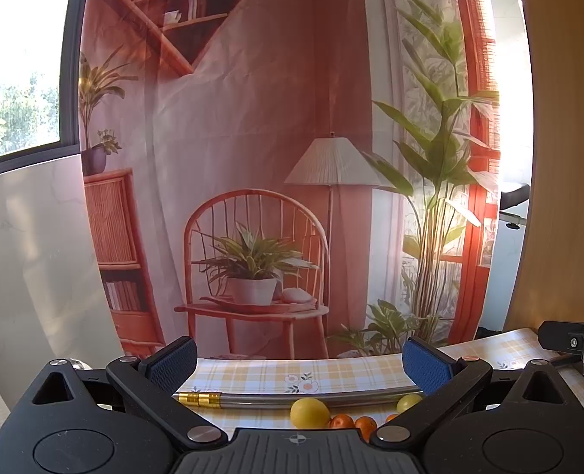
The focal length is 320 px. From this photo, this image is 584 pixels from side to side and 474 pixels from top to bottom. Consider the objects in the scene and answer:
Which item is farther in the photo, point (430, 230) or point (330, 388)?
point (430, 230)

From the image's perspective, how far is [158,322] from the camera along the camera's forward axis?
0.944 meters

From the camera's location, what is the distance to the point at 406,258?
2.784 feet

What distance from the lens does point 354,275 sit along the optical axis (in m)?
0.879

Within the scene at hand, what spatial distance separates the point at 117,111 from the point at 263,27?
463 mm

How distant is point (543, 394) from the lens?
67 millimetres

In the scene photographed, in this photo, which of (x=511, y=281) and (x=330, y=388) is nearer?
(x=330, y=388)

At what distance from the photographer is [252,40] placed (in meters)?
0.710

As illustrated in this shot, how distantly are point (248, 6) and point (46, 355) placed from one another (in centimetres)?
143.0

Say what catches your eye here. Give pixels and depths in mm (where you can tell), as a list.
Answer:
- small lemon (408, 401)
- large lemon (310, 412): 432 mm

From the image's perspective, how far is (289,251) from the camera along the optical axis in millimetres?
866

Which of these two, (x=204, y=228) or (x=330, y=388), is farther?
(x=204, y=228)

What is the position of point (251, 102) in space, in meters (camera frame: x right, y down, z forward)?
(-0.102, -0.342, 0.758)

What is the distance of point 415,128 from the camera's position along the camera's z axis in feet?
2.459

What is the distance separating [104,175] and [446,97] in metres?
0.978

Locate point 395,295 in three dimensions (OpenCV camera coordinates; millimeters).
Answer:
(300, 167, 884)

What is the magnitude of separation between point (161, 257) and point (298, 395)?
1.949 ft

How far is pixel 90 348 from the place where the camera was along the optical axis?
1102mm
